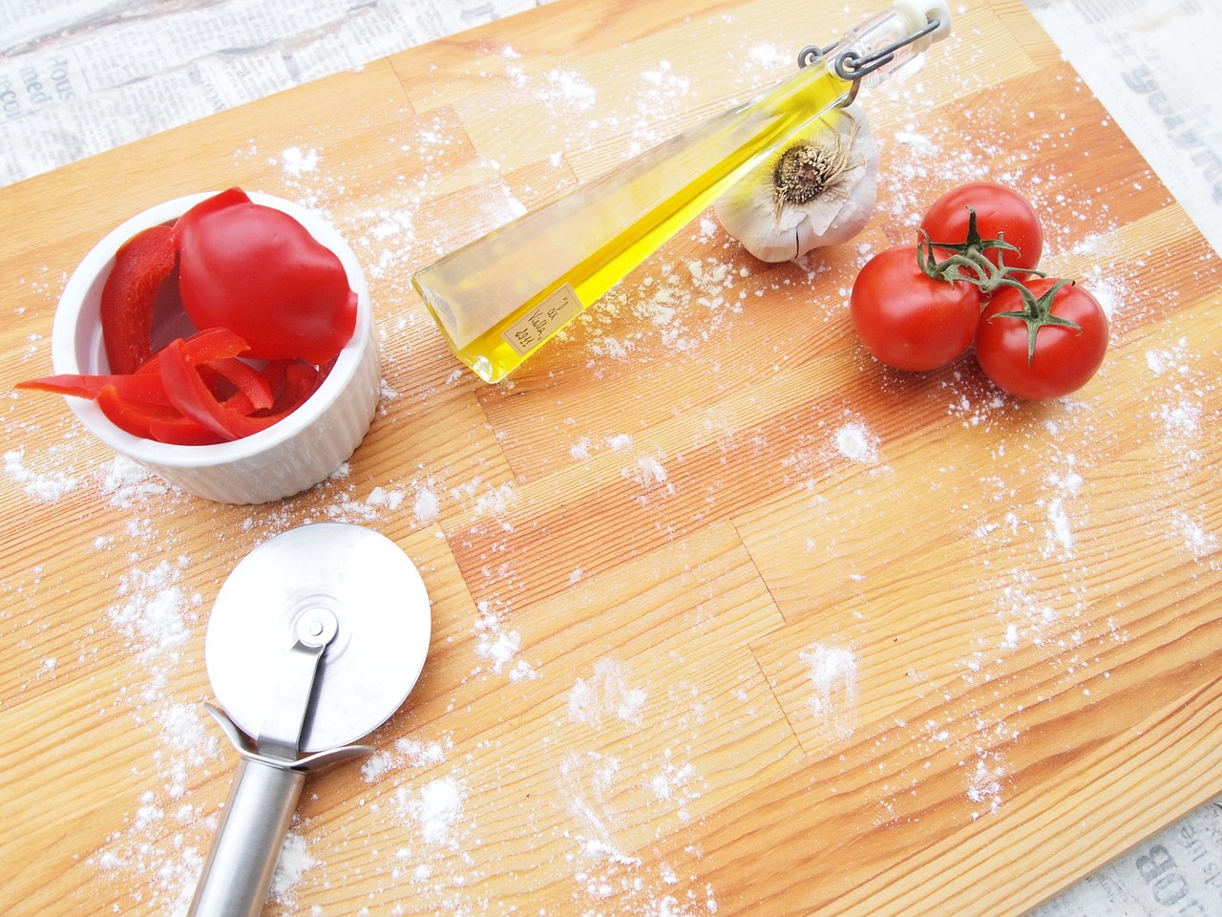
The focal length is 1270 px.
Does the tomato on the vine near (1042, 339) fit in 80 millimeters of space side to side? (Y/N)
Y
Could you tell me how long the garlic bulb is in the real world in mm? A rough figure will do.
roughly 54 millimeters
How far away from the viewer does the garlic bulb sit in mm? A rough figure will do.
roughly 401 millimeters
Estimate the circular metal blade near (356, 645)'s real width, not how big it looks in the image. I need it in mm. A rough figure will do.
roughly 68 millimeters
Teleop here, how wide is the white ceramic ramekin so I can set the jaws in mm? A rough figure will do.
roughly 91 millimeters
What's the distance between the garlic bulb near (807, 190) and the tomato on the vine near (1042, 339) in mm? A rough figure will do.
roughly 86 millimeters
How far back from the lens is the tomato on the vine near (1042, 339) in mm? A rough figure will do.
roughly 384 millimeters
